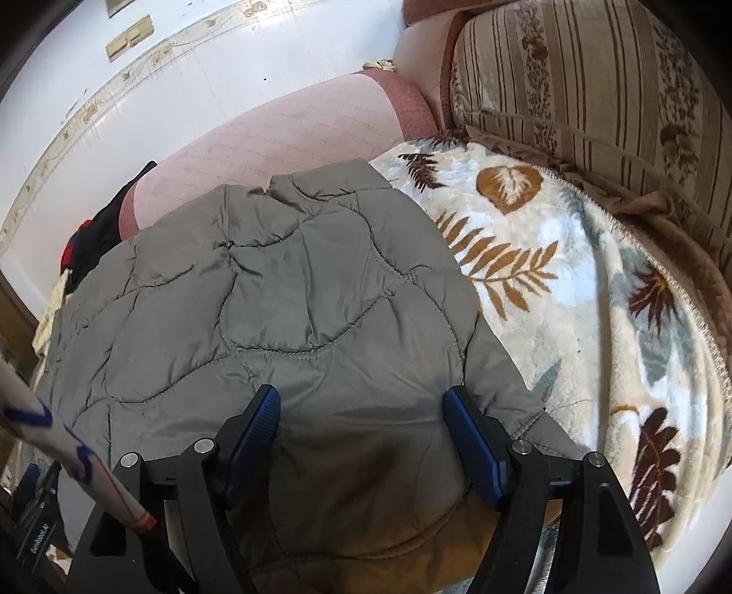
measured depth of the surface at x=447, y=469	8.7 centimeters
measured depth of the surface at x=522, y=244	23.2 centimeters
measured depth of the surface at x=445, y=135	52.2 centimeters
measured depth of the surface at x=325, y=249	15.6 centimeters
measured depth of the surface at x=423, y=550	7.2 centimeters
measured depth of the surface at x=346, y=221	17.0 centimeters
Distance (the surface at x=346, y=221, the surface at x=445, y=135)	53.6 centimeters
